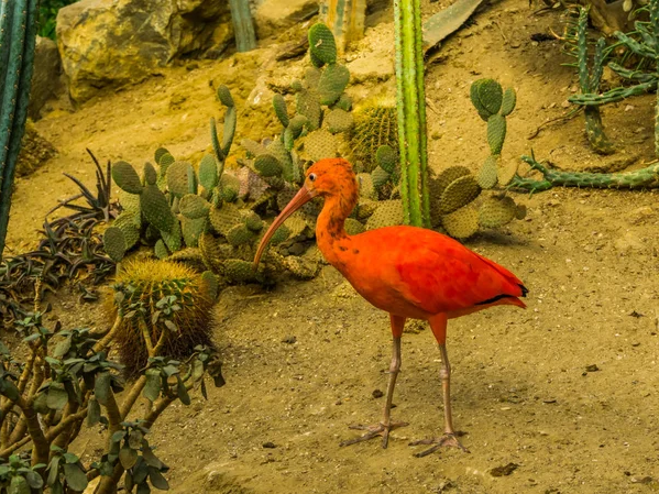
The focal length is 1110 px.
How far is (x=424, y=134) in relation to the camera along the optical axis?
6.09 meters

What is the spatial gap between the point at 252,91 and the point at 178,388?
555cm

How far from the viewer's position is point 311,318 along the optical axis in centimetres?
639

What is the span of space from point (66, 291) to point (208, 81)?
10.4 feet

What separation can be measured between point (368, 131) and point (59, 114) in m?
4.18

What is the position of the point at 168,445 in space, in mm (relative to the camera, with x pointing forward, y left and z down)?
(5355, 778, 959)

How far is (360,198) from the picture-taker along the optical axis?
684 cm

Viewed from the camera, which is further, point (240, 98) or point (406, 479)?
point (240, 98)

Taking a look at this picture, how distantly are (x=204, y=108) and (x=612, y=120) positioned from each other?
3452 mm

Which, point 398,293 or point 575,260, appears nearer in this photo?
point 398,293

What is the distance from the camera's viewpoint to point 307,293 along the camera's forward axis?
21.8 ft

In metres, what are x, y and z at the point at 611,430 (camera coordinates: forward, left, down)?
(4.59, -1.17, 0.76)

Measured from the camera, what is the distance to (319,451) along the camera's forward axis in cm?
478

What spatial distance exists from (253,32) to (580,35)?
3.62 metres

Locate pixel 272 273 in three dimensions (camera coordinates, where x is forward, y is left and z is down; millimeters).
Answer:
(6652, 344, 159)

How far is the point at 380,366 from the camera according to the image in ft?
18.9

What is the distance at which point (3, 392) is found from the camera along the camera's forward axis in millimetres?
3322

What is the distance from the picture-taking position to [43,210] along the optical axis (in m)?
8.13

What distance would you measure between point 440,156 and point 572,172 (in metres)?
0.95

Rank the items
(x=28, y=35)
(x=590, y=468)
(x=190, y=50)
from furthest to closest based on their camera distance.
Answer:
(x=190, y=50) > (x=28, y=35) > (x=590, y=468)

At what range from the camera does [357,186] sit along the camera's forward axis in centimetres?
498

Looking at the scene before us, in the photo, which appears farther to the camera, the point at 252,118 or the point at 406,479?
the point at 252,118

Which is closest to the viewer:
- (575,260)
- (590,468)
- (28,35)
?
(590,468)
